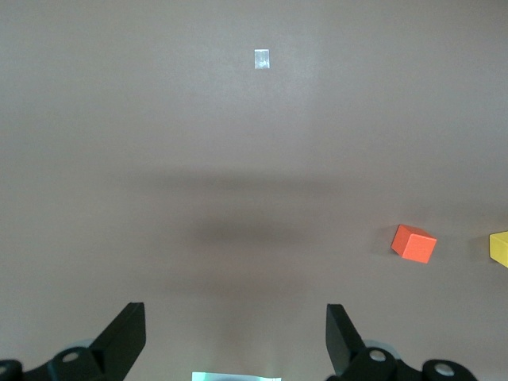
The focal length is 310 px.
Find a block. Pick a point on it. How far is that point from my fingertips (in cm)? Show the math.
Where the fingertips would meet: pixel (237, 310), depth ≈ 16.4 cm
Block: pixel (413, 244), depth ≈ 54.2 cm
Ahead = object depth − fingertip depth = 54.2 − 16.4 = 37.8 cm
Right of the fingertips ≈ 28.9 cm
Down from the fingertips ≈ 2.7 cm
Straight-line distance = √(ahead² + right² + down²) = √(37.8² + 28.9² + 2.7²) = 47.7 cm
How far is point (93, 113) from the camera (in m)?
0.527
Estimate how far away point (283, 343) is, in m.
0.650
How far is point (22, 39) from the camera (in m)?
0.497
